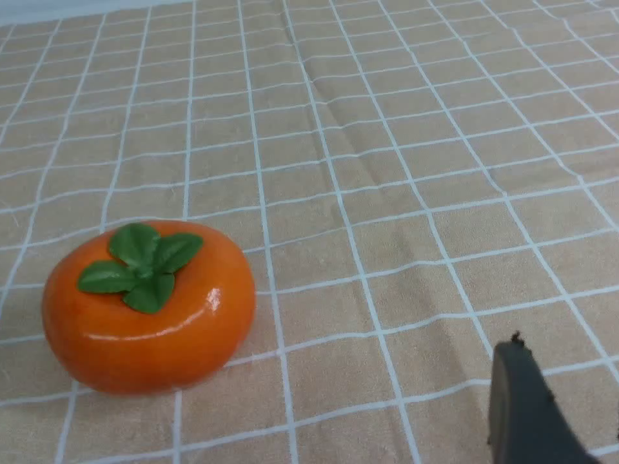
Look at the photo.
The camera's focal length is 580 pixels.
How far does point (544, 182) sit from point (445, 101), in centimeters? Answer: 12.2 centimeters
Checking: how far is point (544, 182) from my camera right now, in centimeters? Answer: 35.5 centimeters
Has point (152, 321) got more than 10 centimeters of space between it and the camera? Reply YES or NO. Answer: YES
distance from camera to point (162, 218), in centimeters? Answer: 37.3 centimeters
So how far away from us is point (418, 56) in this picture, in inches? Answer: 20.0 inches
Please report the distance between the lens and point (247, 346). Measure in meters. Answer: 0.284 meters
